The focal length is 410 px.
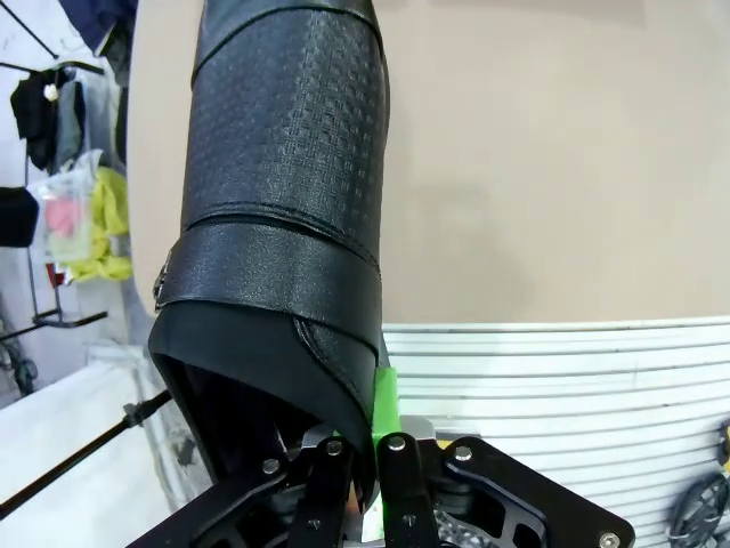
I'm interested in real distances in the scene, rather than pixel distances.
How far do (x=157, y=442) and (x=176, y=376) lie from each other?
5.892 ft

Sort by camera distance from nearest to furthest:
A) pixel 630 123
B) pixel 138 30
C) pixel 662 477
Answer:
pixel 630 123 < pixel 138 30 < pixel 662 477

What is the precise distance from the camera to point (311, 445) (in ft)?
0.386

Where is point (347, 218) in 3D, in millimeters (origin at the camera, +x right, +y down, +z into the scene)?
(-6, -17, 117)

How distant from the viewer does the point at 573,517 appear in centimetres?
8.1

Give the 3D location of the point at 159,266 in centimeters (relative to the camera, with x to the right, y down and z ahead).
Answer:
(-22.0, -1.4, 40.1)

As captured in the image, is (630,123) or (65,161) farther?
(65,161)

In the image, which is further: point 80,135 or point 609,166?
point 80,135

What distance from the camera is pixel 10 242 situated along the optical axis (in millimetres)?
1061

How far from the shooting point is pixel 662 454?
1.593 ft

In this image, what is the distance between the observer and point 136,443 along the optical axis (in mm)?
1442

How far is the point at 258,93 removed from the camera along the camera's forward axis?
0.115m

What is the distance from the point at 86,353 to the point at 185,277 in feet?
6.448

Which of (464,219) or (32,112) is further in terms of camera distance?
(32,112)

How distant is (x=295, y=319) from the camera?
0.103 meters

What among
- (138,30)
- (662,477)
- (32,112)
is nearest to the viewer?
(138,30)

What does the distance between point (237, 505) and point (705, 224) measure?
1.423ft

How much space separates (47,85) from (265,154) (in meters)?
1.819

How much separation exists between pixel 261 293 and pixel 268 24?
90 millimetres

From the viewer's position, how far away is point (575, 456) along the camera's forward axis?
51.0cm

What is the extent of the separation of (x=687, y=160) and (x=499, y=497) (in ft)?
1.239

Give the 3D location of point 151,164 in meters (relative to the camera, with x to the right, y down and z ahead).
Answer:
(-0.226, -0.120, 0.383)

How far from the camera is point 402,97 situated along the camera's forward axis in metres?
0.335
